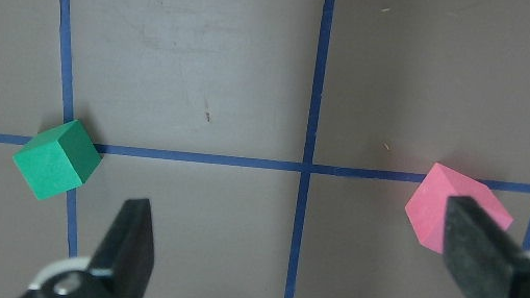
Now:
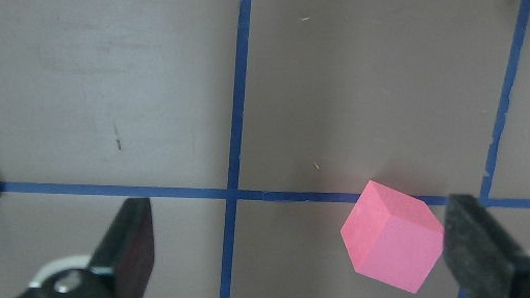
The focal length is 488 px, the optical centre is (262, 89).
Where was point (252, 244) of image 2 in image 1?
[321, 214]
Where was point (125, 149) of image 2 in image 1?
[213, 122]
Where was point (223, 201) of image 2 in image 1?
[298, 173]
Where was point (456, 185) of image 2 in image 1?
[519, 172]
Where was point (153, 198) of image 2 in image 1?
[234, 167]
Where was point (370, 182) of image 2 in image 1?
[436, 165]
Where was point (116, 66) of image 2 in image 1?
[209, 47]
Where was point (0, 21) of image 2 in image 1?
[111, 4]
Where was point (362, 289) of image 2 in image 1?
[421, 262]
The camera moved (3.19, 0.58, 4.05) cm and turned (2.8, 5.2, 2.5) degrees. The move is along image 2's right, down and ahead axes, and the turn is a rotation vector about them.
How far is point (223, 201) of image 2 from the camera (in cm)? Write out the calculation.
Match in image 1: (298, 173)
Lens distortion: small
With the camera's turn undone = (298, 173) rotated by (-2.8, -5.2, -2.5) degrees = (258, 197)
Disparity in x = 258 - 223 = 35 px
Pixels from centre = 258 - 262 = -4 px
Depth = (focal length * move right - pixels from centre * move ahead) / disparity = (488 * 3.19 - (-4) * 4.05) / 35 = (1556.72 - (-16.2)) / 35 = 1572.92 / 35 = 44.9 cm
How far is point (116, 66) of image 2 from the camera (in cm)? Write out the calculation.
Match in image 1: (209, 47)
Lens distortion: small
With the camera's turn undone = (209, 47) rotated by (-2.8, -5.2, -2.5) degrees = (163, 74)
Disparity in x = 163 - 116 = 47 px
Pixels from centre = 163 - 262 = -99 px
Depth = (focal length * move right - pixels from centre * move ahead) / disparity = (488 * 3.19 - (-99) * 4.05) / 47 = (1556.72 - (-400.95)) / 47 = 1957.67 / 47 = 41.7 cm
